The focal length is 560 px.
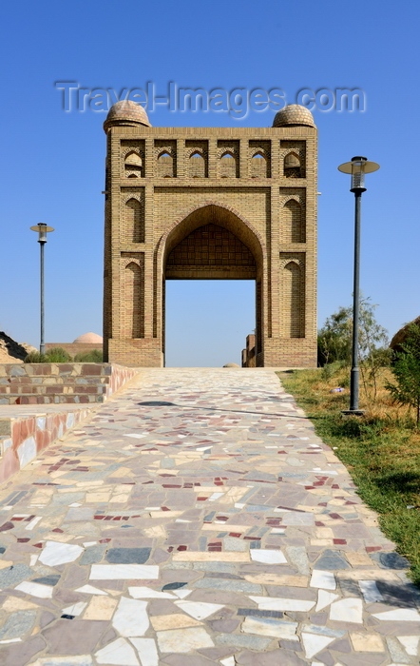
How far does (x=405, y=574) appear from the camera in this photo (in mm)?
3783

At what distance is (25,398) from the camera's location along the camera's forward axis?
418 inches

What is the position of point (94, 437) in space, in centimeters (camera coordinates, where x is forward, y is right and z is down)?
(769, -159, 143)

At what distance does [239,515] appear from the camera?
15.9 feet

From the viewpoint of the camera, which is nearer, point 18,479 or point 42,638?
point 42,638

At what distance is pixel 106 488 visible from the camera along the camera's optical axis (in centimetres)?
552

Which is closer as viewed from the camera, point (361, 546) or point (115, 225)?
point (361, 546)

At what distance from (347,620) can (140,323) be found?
729 inches

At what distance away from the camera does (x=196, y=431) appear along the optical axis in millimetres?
8164

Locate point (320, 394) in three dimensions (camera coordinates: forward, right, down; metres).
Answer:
(11.86, 2.35, 1.30)

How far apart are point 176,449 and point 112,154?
660 inches

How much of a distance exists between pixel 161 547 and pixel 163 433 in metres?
3.85

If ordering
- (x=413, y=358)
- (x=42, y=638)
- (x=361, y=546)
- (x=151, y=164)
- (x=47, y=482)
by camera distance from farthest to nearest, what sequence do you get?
1. (x=151, y=164)
2. (x=413, y=358)
3. (x=47, y=482)
4. (x=361, y=546)
5. (x=42, y=638)

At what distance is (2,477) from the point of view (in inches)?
217

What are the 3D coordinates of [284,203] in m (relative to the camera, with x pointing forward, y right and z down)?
(21.58, 2.88, -5.00)

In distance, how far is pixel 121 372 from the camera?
13188mm

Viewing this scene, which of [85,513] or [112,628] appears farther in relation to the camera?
[85,513]

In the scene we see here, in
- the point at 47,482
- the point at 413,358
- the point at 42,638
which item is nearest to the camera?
the point at 42,638

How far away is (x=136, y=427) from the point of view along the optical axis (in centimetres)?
838

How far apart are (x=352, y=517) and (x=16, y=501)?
301 centimetres

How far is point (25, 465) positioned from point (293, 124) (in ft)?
64.1

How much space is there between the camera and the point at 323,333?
79.5 feet

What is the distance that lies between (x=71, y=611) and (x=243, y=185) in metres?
19.6
